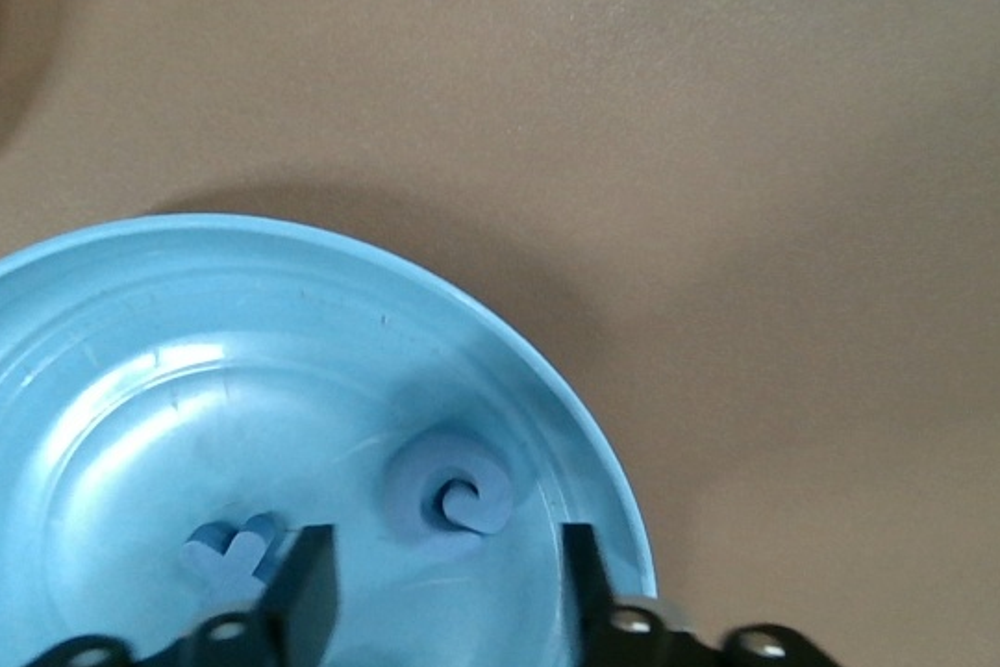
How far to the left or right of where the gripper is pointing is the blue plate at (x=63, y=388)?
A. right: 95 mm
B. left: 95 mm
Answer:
B. left: 95 mm
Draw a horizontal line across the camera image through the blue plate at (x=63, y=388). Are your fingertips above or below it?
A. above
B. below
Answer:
B. below
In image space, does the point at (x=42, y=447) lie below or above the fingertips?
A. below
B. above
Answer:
B. above
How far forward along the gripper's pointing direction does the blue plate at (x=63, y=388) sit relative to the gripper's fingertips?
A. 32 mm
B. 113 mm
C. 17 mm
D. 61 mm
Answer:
C. 17 mm
